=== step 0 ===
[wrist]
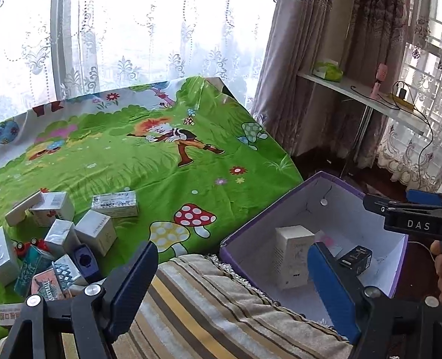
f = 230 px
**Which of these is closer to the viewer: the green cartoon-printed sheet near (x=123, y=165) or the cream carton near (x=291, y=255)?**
The cream carton.

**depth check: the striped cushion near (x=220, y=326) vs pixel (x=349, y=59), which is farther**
Pixel (x=349, y=59).

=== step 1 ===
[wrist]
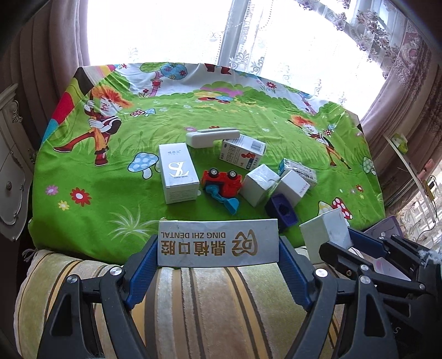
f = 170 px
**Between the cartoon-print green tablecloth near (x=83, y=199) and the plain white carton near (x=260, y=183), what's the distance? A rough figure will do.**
250 millimeters.

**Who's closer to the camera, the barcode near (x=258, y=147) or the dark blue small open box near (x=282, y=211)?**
The dark blue small open box.

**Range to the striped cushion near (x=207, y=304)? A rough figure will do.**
113 millimeters.

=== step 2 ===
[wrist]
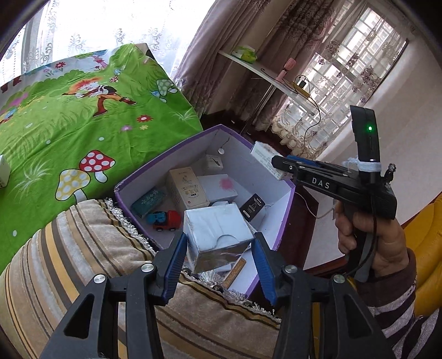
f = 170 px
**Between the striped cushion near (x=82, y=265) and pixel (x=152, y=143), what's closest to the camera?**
The striped cushion near (x=82, y=265).

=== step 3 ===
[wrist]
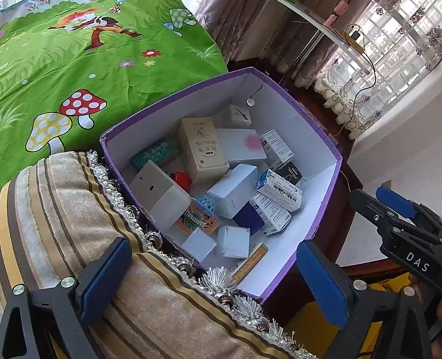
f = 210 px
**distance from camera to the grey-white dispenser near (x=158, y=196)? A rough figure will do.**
259 millimeters.

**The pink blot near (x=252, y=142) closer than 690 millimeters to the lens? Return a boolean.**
True

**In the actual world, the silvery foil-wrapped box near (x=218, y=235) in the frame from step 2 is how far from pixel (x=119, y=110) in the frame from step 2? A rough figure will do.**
361 millimeters.

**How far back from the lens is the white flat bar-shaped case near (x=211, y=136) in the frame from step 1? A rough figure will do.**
257 millimeters.

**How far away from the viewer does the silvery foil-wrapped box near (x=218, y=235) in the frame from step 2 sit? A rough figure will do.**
106 millimeters.

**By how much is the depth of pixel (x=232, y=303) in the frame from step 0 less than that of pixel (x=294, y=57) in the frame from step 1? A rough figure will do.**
343 millimeters.

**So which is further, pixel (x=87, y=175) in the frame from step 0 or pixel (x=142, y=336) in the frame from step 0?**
Pixel (x=87, y=175) in the frame from step 0.

